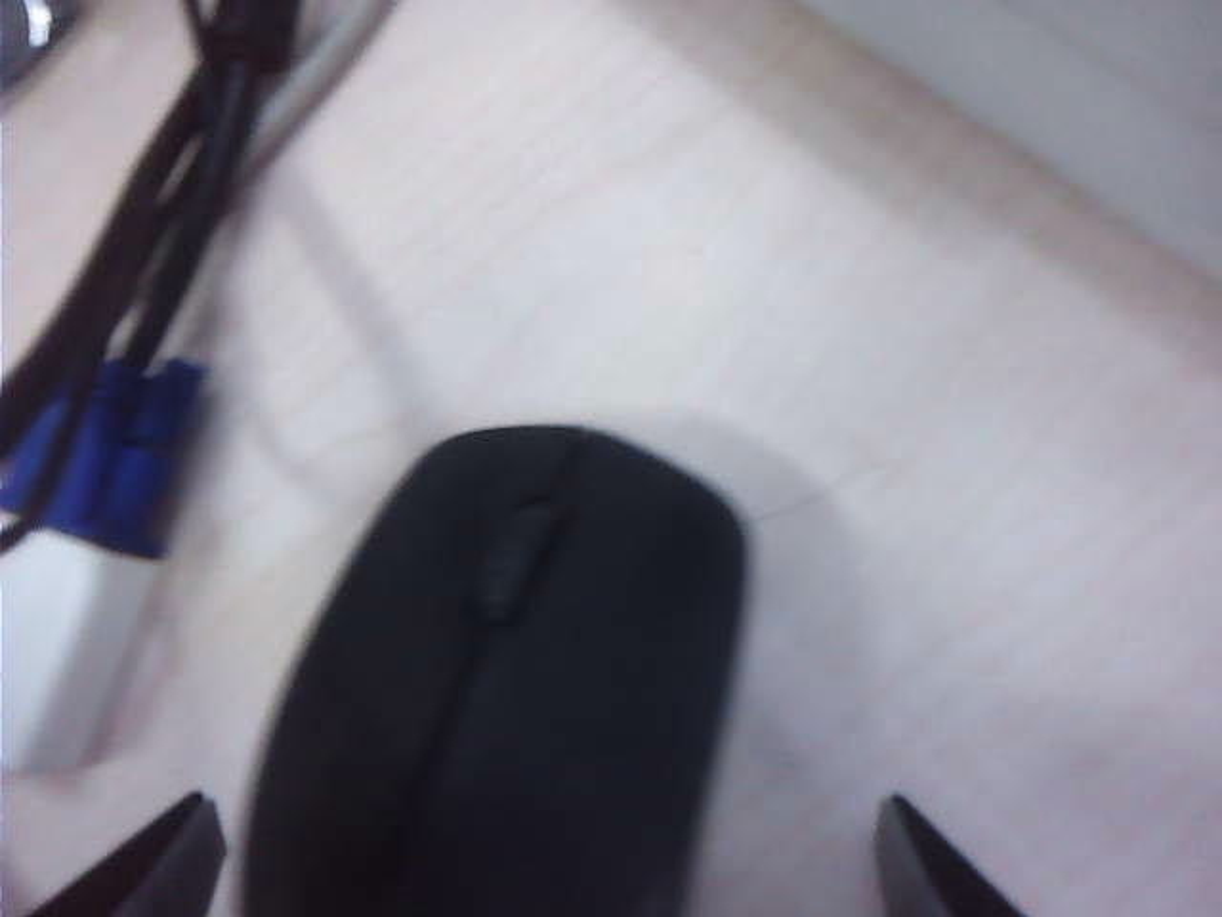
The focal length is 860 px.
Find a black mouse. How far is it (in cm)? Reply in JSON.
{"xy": [493, 736], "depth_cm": 10.6}
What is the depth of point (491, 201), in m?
0.17
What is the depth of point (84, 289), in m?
0.14
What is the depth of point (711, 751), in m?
0.11
